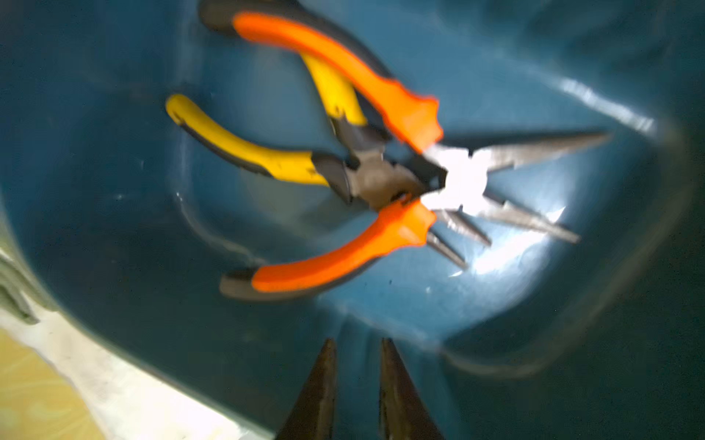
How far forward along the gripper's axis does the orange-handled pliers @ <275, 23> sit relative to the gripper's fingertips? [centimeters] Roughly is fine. 4 centimeters in the pointing direction.
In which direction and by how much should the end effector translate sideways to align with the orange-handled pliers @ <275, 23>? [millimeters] 27 millimeters left.
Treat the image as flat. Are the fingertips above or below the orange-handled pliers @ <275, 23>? In the image, the fingertips are below the orange-handled pliers @ <275, 23>.
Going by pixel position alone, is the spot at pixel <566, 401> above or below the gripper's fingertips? The spot at pixel <566, 401> appears below the gripper's fingertips in the frame.
